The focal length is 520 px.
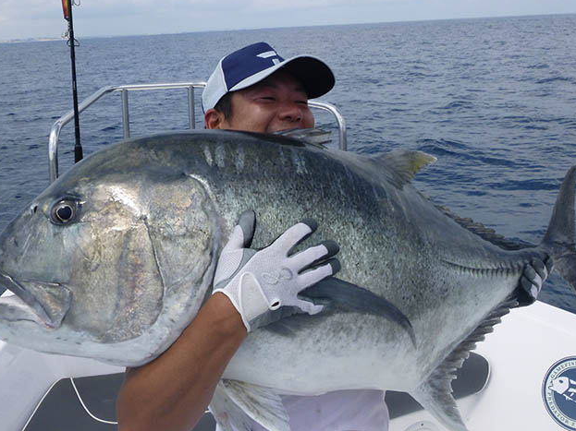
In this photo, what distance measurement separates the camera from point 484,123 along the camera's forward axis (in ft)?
54.0

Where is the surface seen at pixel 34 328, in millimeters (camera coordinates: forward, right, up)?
(1176, -580, -258)

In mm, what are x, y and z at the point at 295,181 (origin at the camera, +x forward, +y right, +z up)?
(1420, 20, 94)

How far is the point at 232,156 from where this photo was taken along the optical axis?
1.38 m

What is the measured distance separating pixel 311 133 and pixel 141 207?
60 centimetres

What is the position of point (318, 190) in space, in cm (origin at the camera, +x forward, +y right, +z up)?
(144, 8, 7)

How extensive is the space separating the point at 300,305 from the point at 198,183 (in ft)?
1.33

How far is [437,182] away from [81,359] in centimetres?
948

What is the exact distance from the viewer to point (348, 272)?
1.43 metres

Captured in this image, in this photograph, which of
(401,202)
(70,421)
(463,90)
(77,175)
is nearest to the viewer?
(77,175)

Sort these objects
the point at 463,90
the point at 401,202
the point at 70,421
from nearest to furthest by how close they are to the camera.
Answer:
the point at 401,202 → the point at 70,421 → the point at 463,90

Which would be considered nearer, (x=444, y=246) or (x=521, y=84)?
(x=444, y=246)

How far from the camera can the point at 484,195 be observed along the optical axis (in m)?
10.2

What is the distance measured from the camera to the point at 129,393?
53.8 inches

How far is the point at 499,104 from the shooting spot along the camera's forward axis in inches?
772

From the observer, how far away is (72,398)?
282 cm

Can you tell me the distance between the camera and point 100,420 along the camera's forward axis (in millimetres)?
2670

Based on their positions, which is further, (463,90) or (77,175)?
(463,90)

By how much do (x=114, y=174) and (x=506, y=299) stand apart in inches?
58.7

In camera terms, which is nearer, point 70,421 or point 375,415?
point 375,415

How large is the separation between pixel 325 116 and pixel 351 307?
15.2 m

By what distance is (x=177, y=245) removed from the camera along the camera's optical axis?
4.01 ft

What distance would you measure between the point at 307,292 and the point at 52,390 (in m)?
2.16
